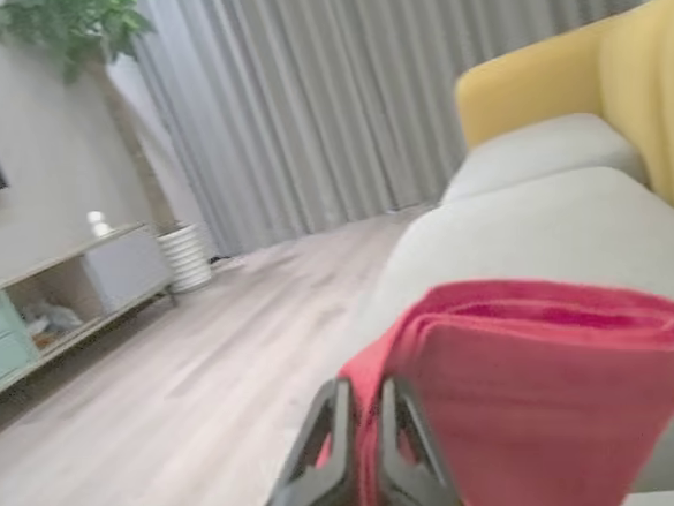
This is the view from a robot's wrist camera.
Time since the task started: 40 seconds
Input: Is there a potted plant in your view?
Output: Yes, there is.
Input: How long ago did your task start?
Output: 40 seconds ago
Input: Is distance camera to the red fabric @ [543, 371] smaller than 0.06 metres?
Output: nope
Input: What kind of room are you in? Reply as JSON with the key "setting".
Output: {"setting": "living room"}
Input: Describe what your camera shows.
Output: A gripper holds a folded red cloth beside a yellow sofa with pale seat cushions, with grey curtains, a potted plant and a low cabinet in the background.
